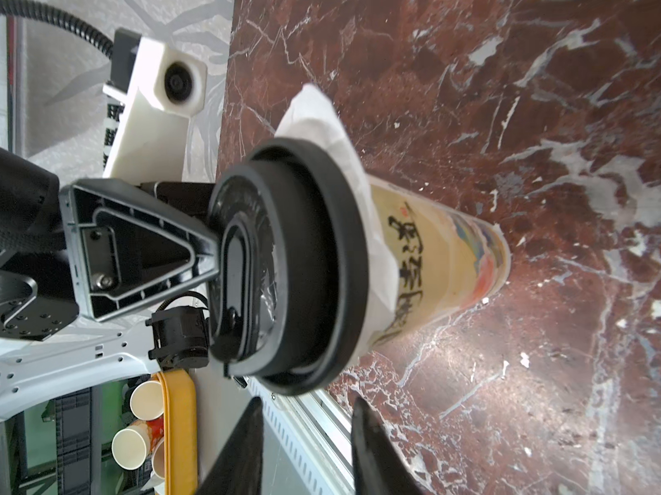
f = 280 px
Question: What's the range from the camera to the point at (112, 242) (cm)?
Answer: About 12.5 cm

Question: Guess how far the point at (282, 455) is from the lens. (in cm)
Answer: About 40.2 cm

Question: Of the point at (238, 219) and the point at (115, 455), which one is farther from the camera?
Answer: The point at (115, 455)

